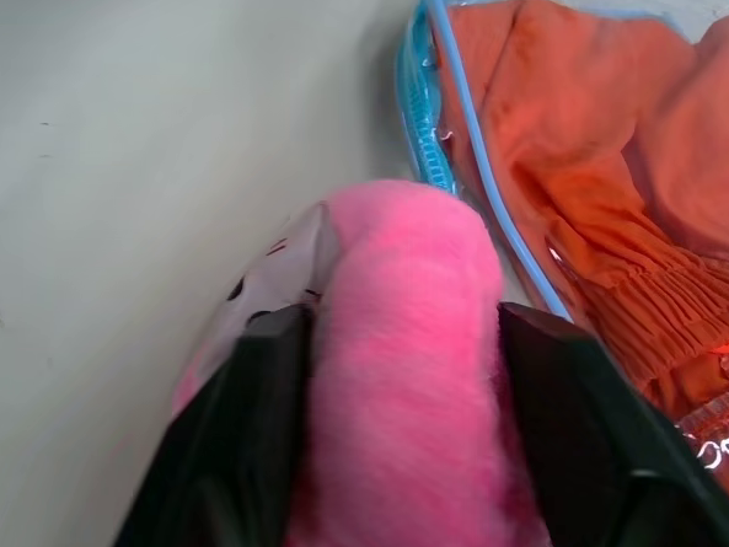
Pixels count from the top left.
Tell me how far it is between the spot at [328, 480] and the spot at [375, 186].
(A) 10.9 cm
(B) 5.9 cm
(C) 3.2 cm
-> (B) 5.9 cm
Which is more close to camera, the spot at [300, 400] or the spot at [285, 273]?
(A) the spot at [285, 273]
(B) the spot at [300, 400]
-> (B) the spot at [300, 400]
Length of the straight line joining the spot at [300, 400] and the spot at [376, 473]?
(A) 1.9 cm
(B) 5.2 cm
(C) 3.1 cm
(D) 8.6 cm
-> (A) 1.9 cm
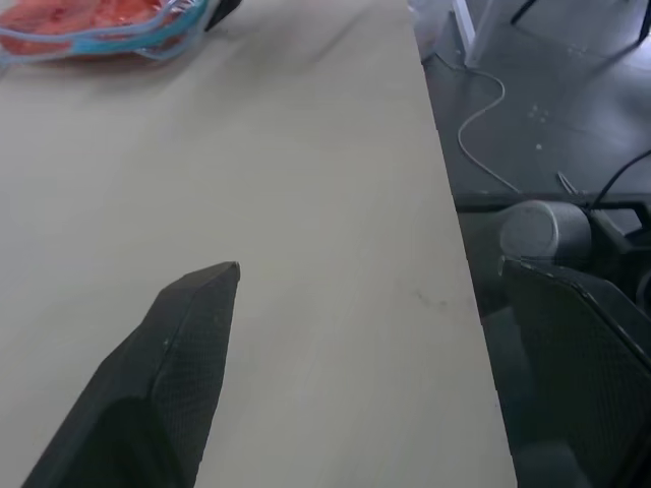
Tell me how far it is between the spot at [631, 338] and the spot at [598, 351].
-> 0.6 cm
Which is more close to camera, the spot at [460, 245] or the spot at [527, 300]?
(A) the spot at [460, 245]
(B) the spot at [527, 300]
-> (B) the spot at [527, 300]
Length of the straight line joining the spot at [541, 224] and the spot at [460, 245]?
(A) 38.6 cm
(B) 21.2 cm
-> (B) 21.2 cm
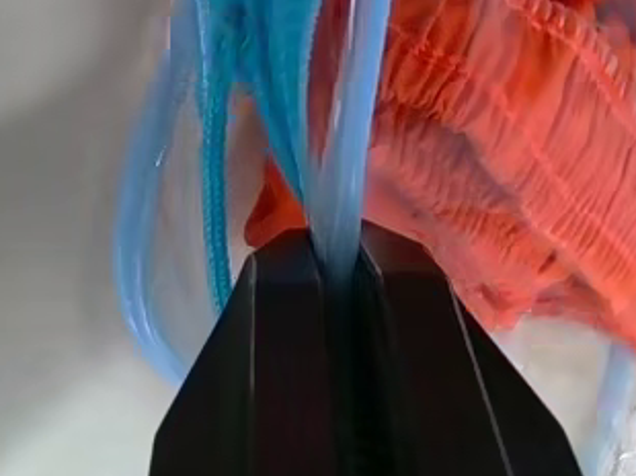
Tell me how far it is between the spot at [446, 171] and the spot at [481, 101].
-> 1.2 cm
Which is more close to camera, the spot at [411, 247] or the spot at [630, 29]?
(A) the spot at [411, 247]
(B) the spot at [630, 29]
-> (A) the spot at [411, 247]
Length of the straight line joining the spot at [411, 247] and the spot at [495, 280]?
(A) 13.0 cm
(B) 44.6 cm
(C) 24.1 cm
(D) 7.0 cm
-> (D) 7.0 cm
